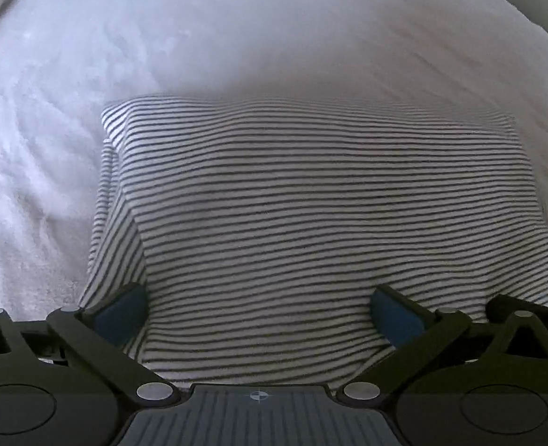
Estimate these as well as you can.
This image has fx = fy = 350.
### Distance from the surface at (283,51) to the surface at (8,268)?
222 millimetres

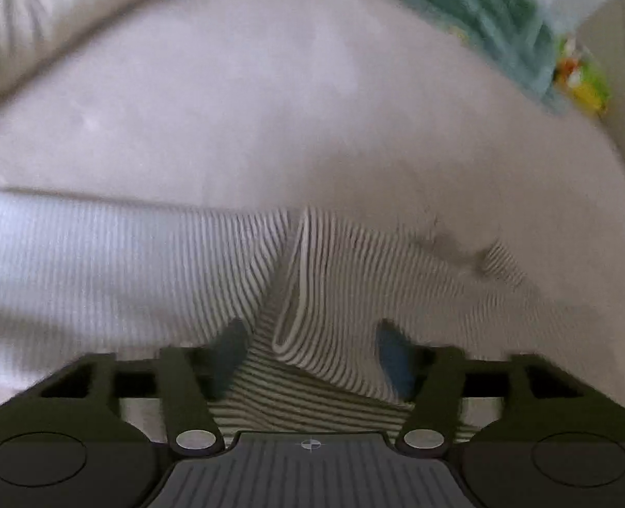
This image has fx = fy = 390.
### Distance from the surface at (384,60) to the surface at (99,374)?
417 millimetres

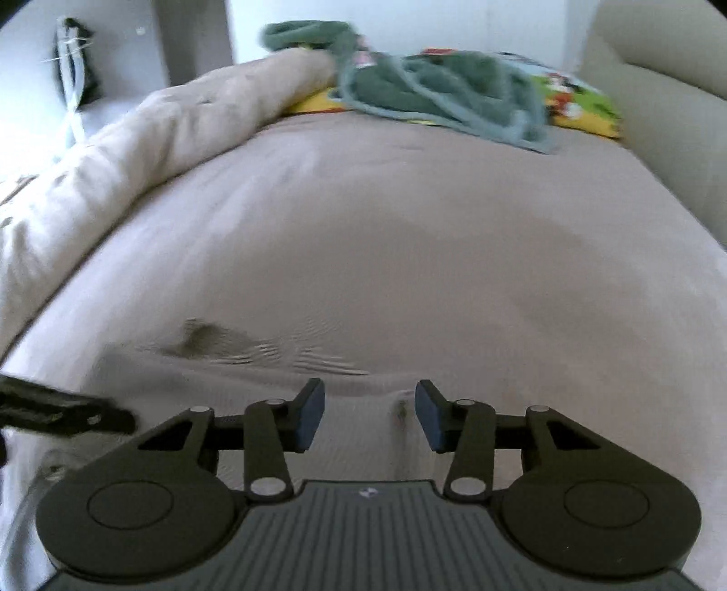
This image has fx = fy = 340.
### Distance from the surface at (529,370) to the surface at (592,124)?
839 millimetres

